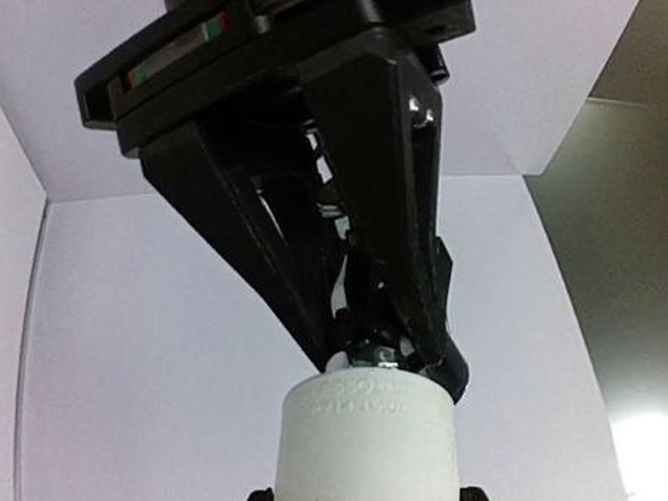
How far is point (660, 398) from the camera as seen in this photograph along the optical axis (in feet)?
2.47

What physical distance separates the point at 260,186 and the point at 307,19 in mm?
42

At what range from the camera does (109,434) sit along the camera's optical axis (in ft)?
2.04

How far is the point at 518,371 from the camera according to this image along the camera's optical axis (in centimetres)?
73.4

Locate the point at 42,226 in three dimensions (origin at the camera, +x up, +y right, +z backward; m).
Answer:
(0.045, -0.517, -0.768)

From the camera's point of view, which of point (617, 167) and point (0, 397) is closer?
point (0, 397)

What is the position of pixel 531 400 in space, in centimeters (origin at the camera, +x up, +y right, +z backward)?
(-23.8, 31.1, -71.1)

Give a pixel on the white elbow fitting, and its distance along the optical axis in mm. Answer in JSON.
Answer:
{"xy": [364, 444], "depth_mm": 81}

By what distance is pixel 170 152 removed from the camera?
0.10 metres

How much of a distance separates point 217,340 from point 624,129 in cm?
118.6

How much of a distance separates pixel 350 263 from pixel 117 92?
72 mm

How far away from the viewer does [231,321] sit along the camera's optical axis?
74.1 centimetres

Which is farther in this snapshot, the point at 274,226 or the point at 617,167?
the point at 617,167

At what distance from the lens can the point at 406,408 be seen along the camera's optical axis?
87mm

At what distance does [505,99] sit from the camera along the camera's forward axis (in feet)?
2.51

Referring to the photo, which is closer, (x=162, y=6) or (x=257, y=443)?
(x=162, y=6)

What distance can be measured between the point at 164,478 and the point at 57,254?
16.48 inches

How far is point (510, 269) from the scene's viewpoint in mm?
840
